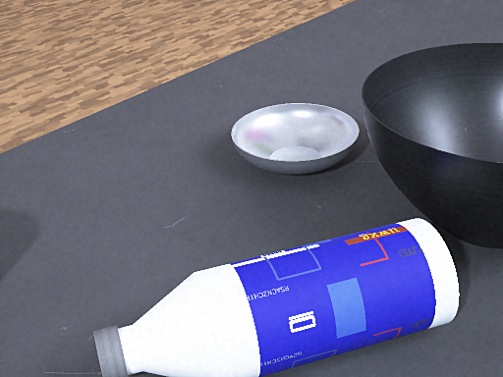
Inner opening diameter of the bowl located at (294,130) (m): 0.109
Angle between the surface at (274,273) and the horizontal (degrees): 9
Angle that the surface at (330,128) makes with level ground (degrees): 42
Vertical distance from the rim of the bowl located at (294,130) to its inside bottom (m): 0.029
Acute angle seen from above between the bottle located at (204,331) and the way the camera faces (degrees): 74
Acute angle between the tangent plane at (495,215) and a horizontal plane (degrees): 63
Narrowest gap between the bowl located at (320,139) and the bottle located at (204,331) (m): 0.128
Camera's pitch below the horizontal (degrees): 32
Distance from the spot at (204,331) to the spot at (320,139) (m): 0.312
